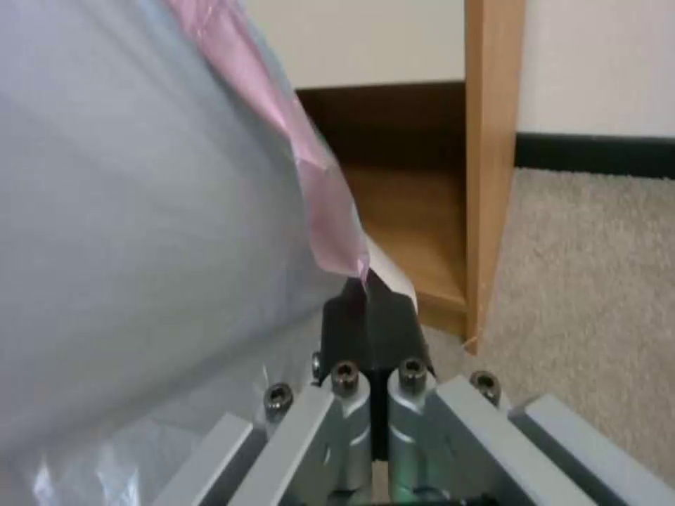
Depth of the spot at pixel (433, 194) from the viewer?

The z-distance from the camera to the spot at pixel (433, 194) is 0.557 m.

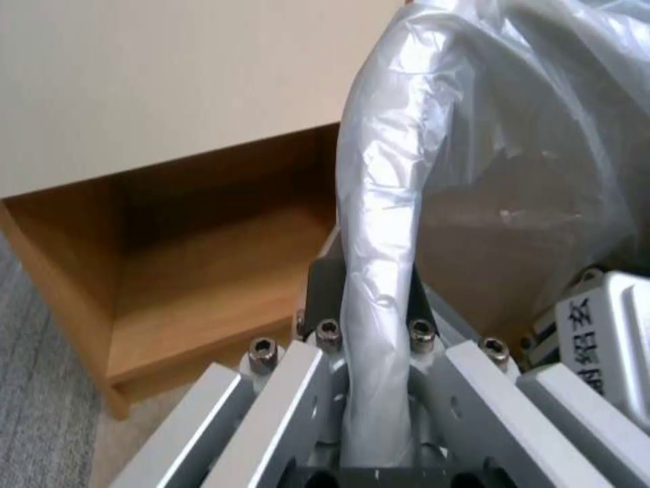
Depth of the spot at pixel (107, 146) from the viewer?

The z-distance from the camera to the spot at pixel (107, 146) is 0.282 m.

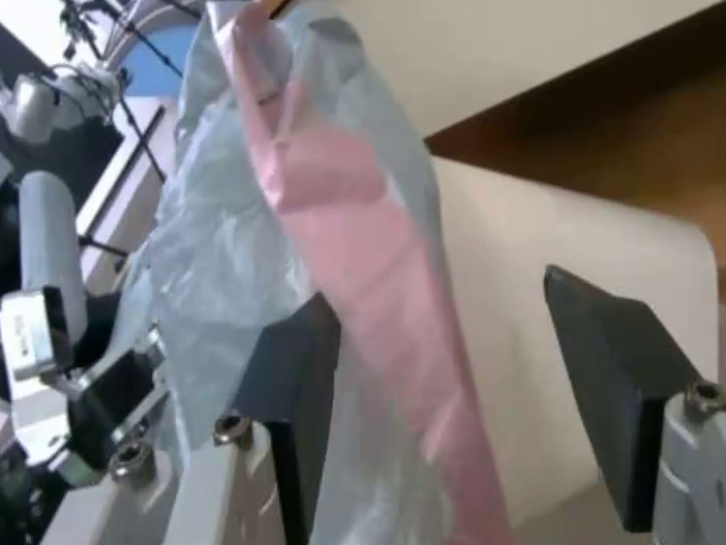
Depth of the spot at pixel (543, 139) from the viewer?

The z-distance from the camera to the spot at pixel (543, 139) is 0.701 m.

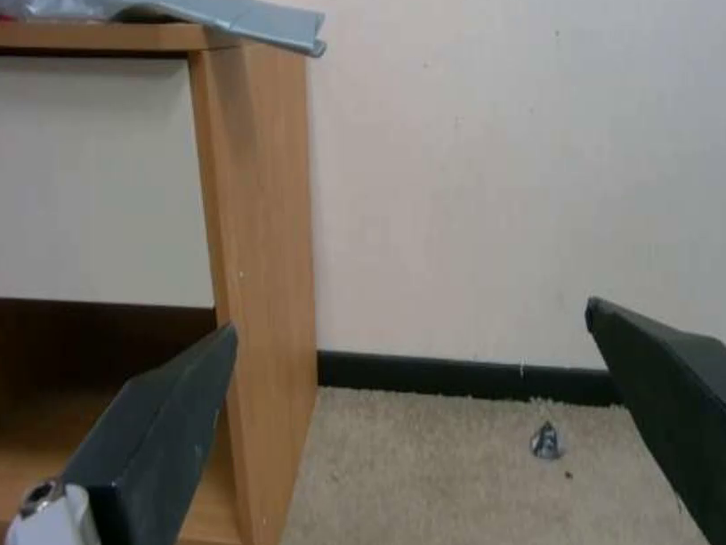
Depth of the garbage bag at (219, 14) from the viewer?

The z-distance from the camera to the garbage bag at (219, 14) is 0.323 m.

